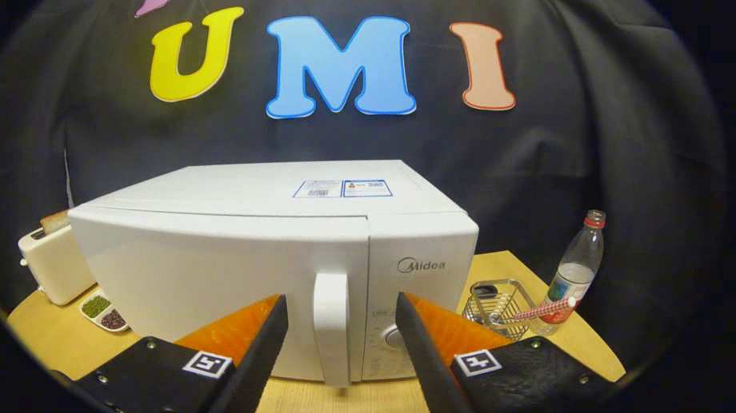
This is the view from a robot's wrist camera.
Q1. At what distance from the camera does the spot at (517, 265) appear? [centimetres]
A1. 46.5 centimetres

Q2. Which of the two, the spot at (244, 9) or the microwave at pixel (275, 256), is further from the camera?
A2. The spot at (244, 9)

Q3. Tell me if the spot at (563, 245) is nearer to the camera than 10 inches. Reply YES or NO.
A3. NO

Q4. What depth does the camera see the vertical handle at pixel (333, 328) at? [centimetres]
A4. 13.2 centimetres

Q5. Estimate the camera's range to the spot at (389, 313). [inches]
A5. 6.4 inches

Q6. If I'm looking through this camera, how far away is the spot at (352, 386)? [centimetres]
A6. 21.6 centimetres

